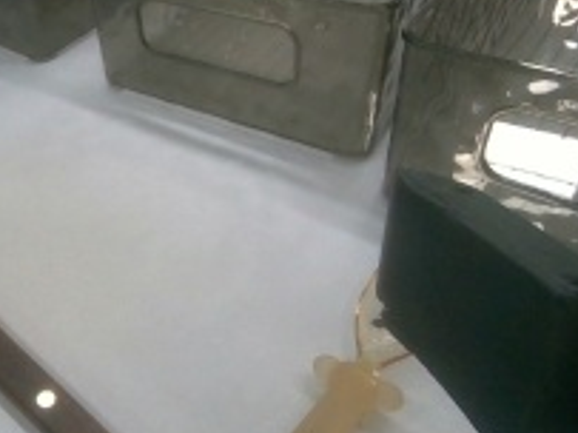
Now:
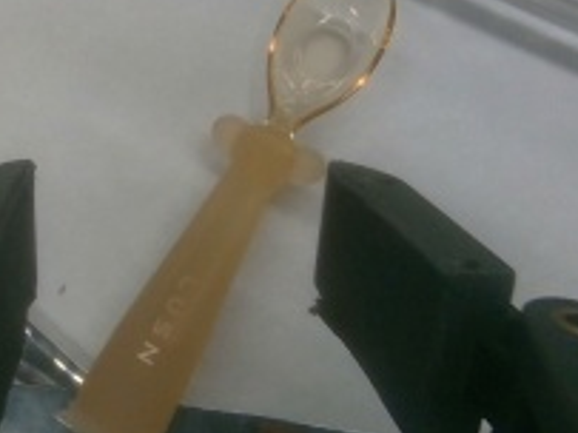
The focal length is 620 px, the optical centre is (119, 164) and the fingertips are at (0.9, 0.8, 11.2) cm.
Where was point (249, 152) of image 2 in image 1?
[340, 383]
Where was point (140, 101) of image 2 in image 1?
[257, 342]
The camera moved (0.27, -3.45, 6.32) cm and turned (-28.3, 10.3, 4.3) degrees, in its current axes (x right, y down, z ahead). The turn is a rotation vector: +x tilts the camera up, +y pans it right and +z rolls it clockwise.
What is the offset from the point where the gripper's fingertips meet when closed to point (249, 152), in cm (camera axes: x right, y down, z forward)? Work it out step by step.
In image 1: (340, 383)
Lens distortion: small
With the camera's turn undone = (340, 383) rotated by (28.3, -10.3, -4.3) degrees = (216, 53)
Shift in y = 53 - 152 = -99 px
Pixels from centre = 53 - 164 = -111 px
Depth = (focal length × move down - pixels from centre × move ahead) / shift = (620 × (-3.45) - (-111) × 6.32) / (-99) = (-2139 - (-701.52)) / (-99) = -1437.48 / (-99) = 14.5 cm
Right of the camera = (x - centre x) × depth / focal length = (249 - 119) × 14.5 / 620 = 3.0 cm
Down from the camera = (y - centre y) × depth / focal length = (152 - 164) × 14.5 / 620 = -0.3 cm
Offset = (right, down, depth) - fingertips = (3.0, -0.3, 14.5) - (0.9, 0.8, 11.2) = (2.1, -1.1, 3.3) cm
Between the fingers? no
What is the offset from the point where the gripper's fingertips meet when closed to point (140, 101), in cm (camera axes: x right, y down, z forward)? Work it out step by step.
In image 1: (257, 342)
Lens distortion: small
With the camera's turn undone = (257, 342) rotated by (28.3, -10.3, -4.3) degrees = (141, 22)
Shift in y = 22 - 101 = -79 px
Pixels from centre = 22 - 164 = -142 px
Depth = (focal length × move down - pixels from centre × move ahead) / shift = (620 × (-3.45) - (-142) × 6.32) / (-79) = (-2139 - (-897.44)) / (-79) = -1241.56 / (-79) = 15.7 cm
Right of the camera = (x - centre x) × depth / focal length = (140 - 119) × 15.7 / 620 = 0.5 cm
Down from the camera = (y - centre y) × depth / focal length = (101 - 164) × 15.7 / 620 = -1.6 cm
Offset = (right, down, depth) - fingertips = (0.5, -1.6, 15.7) - (0.9, 0.8, 11.2) = (-0.4, -2.4, 4.5) cm
Between the fingers? no
